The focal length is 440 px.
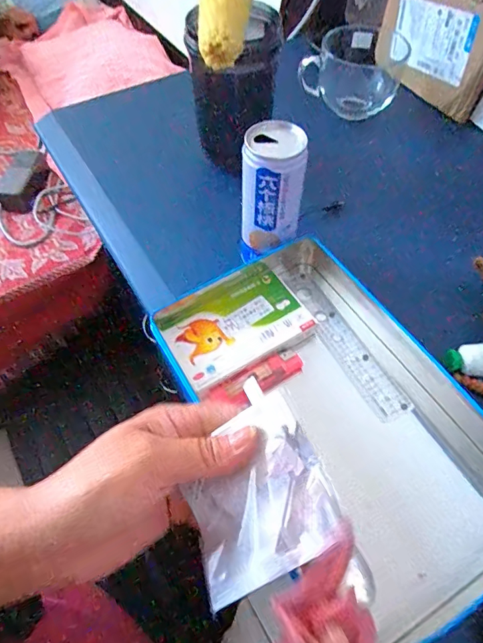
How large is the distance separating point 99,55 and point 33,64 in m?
0.197

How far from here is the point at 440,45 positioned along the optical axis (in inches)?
21.90

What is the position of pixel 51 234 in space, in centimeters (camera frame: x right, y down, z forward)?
(-35.9, -16.5, 82.5)

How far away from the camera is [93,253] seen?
80.5 centimetres

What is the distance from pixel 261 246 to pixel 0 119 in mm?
1037

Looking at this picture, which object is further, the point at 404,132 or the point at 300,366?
the point at 404,132

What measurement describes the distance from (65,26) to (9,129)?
0.367m

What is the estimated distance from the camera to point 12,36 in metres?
1.255

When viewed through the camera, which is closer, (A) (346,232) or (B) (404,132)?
(B) (404,132)

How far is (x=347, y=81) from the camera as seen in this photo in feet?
1.831

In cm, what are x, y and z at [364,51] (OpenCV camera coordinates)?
(16.3, -35.9, 58.0)

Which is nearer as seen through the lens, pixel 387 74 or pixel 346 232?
pixel 387 74

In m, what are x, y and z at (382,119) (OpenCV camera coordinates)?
(0.191, -0.273, 0.589)

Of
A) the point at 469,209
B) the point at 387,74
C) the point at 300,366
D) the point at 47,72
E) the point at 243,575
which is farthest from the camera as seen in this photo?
the point at 47,72

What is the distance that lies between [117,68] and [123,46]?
64 mm

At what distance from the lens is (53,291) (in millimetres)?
794

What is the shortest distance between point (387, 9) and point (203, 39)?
0.420 m

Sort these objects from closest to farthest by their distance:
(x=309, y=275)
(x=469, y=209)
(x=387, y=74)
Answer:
(x=309, y=275) < (x=387, y=74) < (x=469, y=209)

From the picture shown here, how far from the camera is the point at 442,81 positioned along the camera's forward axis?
555mm

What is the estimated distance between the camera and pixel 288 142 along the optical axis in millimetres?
340

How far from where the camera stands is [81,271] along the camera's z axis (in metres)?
0.797

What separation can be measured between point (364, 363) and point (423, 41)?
475 mm

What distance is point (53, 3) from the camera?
4.402 feet
